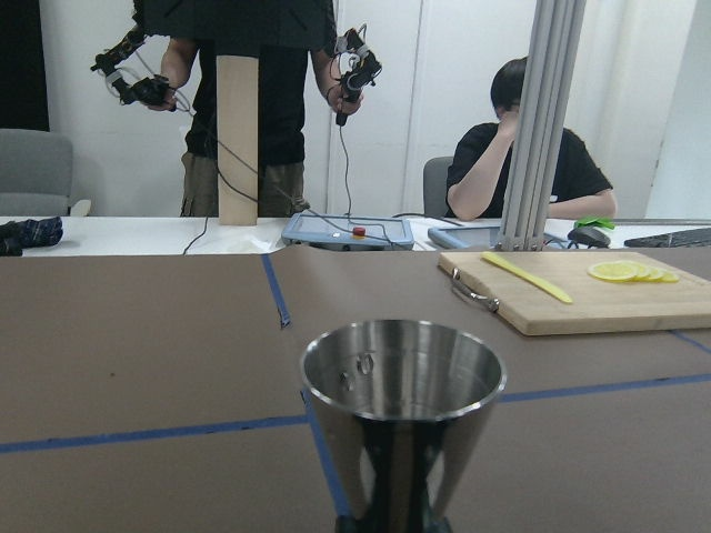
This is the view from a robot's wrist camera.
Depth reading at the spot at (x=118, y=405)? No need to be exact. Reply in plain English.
It's about 0.4 meters away.
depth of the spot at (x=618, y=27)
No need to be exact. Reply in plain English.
The camera is 2.5 meters from the spot at (x=618, y=27).
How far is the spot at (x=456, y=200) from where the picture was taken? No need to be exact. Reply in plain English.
I'd estimate 1.5 meters.
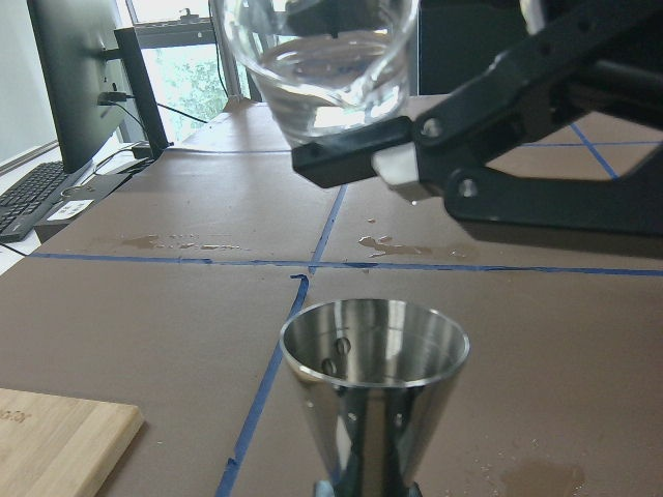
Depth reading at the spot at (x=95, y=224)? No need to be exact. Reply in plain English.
It's about 0.7 meters away.
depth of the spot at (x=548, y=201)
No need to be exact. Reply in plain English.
The camera is 0.1 meters from the spot at (x=548, y=201).
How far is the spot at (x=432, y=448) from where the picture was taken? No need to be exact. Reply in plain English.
I'd estimate 0.3 meters.
